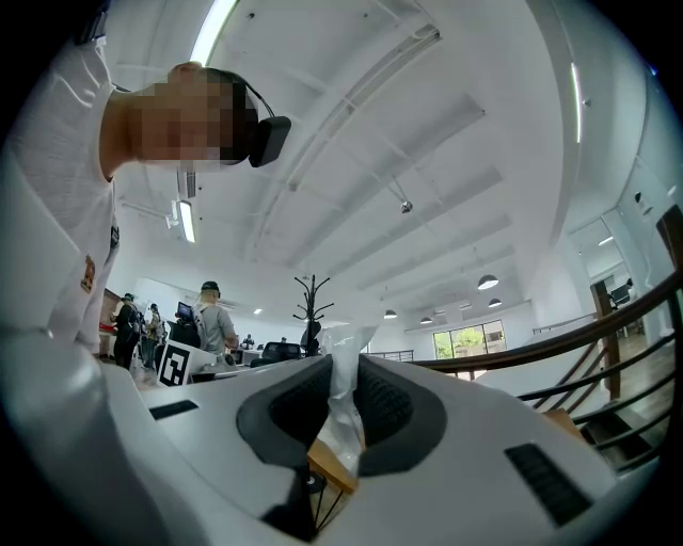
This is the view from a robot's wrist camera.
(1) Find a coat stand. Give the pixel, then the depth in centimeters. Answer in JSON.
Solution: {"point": [311, 300], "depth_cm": 155}
